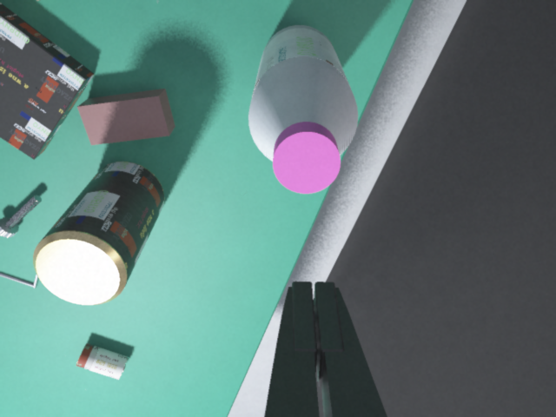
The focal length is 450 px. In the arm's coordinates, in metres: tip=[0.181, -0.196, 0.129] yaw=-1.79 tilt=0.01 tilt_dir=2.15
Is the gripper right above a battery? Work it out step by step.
Battery: pixel (102, 361)
Going straight down, the gripper lands at: (305, 186)
Offset right in the image ≈ -0.210 m
Offset up in the image ≈ -0.315 m
Image right, in the arm's axes = (cos(yaw), sin(yaw)) = (cos(-1.79), sin(-1.79)) = (-0.217, -0.976)
Image up, in the arm's axes = (-sin(yaw), cos(yaw)) = (0.976, -0.217)
Move = offset right × image right + offset up × image up = -0.210 × (-0.217, -0.976) + (-0.315) × (0.976, -0.217) = (-0.262, 0.273) m
New position = tip + move = (0.181, -0.196) + (-0.262, 0.273) = (-0.081, 0.077) m
Distance to move = √((-0.262)² + 0.273²) = 0.378 m
Lined up (within 0.02 m)? 0.378 ≥ 0.02, so no
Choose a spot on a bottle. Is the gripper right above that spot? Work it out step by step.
Bottle: pixel (301, 106)
Going straight down, the gripper lands at: (305, 186)
Offset right in the image ≈ -0.002 m
Offset up in the image ≈ 0.028 m
Image right, in the arm's axes = (cos(yaw), sin(yaw)) = (cos(-1.79), sin(-1.79)) = (-0.217, -0.976)
Image up, in the arm's axes = (-sin(yaw), cos(yaw)) = (0.976, -0.217)
Move = offset right × image right + offset up × image up = -0.002 × (-0.217, -0.976) + 0.028 × (0.976, -0.217) = (0.028, -0.004) m
New position = tip + move = (0.181, -0.196) + (0.028, -0.004) = (0.209, -0.200) m
Distance to move = √(0.028² + (-0.004)²) = 0.028 m
Lined up (within 0.02 m)? 0.028 ≥ 0.02, so no
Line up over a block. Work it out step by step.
Block: pixel (127, 116)
Going straight down, the gripper lands at: (305, 186)
Offset right in the image ≈ -0.137 m
Offset up in the image ≈ -0.028 m (as if seen from straight overhead; perspective puts the point's pixel above the landing spot)
Image right, in the arm's axes = (cos(yaw), sin(yaw)) = (cos(-1.79), sin(-1.79)) = (-0.217, -0.976)
Image up, in the arm's axes = (-sin(yaw), cos(yaw)) = (0.976, -0.217)
Move = offset right × image right + offset up × image up = -0.137 × (-0.217, -0.976) + (-0.028) × (0.976, -0.217) = (0.002, 0.140) m
New position = tip + move = (0.181, -0.196) + (0.002, 0.140) = (0.183, -0.056) m
Distance to move = √(0.002² + 0.140²) = 0.140 m
Lined up before moving (within 0.02 m)? 0.140 ≥ 0.02, so no
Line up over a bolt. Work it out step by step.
Bolt: pixel (11, 223)
Going straight down, the gripper lands at: (305, 186)
Offset right in the image ≈ -0.267 m
Offset up in the image ≈ -0.137 m
Image right, in the arm's axes = (cos(yaw), sin(yaw)) = (cos(-1.79), sin(-1.79)) = (-0.217, -0.976)
Image up, in the arm's axes = (-sin(yaw), cos(yaw)) = (0.976, -0.217)
Move = offset right × image right + offset up × image up = -0.267 × (-0.217, -0.976) + (-0.137) × (0.976, -0.217) = (-0.076, 0.290) m
New position = tip + move = (0.181, -0.196) + (-0.076, 0.290) = (0.105, 0.094) m
Distance to move = √((-0.076)² + 0.290²) = 0.300 m
Lined up before moving (within 0.02 m)? 0.300 ≥ 0.02, so no
